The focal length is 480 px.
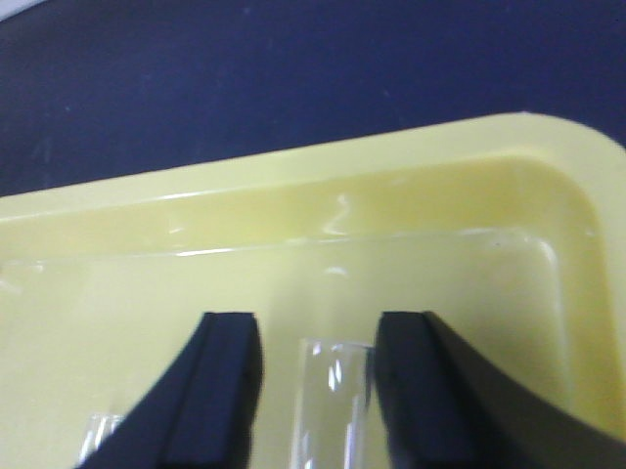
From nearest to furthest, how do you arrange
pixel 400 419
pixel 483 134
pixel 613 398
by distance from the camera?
pixel 400 419, pixel 613 398, pixel 483 134

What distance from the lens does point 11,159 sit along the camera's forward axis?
32.8cm

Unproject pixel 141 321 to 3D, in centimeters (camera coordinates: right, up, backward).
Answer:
(-7.5, -4.4, -21.1)

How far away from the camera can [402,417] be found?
78 mm

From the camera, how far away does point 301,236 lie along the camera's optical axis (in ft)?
0.61

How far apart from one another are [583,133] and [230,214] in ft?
0.40

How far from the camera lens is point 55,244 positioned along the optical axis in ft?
0.82

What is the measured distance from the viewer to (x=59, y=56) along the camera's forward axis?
362mm

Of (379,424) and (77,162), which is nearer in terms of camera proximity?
(379,424)

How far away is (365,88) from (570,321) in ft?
0.40

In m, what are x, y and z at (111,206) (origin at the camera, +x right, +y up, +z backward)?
(-0.085, 0.006, -0.204)

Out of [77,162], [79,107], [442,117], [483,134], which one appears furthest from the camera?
[79,107]

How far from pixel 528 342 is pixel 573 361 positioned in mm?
12

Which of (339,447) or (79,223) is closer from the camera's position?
(339,447)

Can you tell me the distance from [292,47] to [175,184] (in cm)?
10.1

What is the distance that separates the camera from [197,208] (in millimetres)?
189

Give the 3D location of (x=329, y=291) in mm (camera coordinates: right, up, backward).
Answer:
(6, -26, -175)

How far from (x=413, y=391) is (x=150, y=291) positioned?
163mm

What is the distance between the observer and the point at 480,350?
0.14 metres

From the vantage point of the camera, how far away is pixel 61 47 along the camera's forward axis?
1.205ft

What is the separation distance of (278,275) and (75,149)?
0.18 m

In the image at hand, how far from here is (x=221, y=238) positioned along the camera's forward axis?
0.20 metres

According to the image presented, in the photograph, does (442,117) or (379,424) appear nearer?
(379,424)
